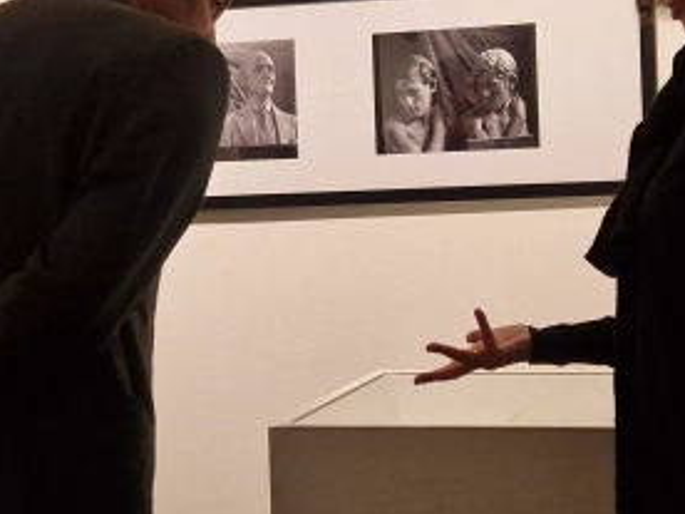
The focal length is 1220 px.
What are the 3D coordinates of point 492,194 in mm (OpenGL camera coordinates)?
(281, 116, -2255)

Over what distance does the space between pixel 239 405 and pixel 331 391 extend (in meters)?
0.19

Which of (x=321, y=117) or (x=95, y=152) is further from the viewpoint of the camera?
(x=321, y=117)

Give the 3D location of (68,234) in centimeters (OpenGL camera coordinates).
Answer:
(-27, 2, -124)

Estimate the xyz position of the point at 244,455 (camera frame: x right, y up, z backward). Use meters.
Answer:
(-0.19, -0.39, -2.45)

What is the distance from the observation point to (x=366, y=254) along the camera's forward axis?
7.70 ft

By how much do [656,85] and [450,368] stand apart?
2.62 ft

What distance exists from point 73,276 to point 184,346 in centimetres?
125

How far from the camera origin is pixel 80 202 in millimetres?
1256

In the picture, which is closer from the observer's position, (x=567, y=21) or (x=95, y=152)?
(x=95, y=152)

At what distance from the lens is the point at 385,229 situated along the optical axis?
2331 millimetres

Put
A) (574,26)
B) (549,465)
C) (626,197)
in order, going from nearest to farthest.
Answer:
1. (626,197)
2. (549,465)
3. (574,26)

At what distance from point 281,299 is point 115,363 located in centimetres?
107

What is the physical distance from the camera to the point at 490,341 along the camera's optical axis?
1578mm

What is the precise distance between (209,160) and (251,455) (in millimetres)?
1219

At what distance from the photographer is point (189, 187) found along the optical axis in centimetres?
130

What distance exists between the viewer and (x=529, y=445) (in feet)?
5.21

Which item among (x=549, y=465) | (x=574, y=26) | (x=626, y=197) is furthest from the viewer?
(x=574, y=26)

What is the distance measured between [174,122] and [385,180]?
1072 mm

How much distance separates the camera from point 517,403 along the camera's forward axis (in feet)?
6.08

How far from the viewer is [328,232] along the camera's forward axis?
2.36 metres

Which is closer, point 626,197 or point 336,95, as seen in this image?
point 626,197

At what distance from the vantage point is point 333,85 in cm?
232
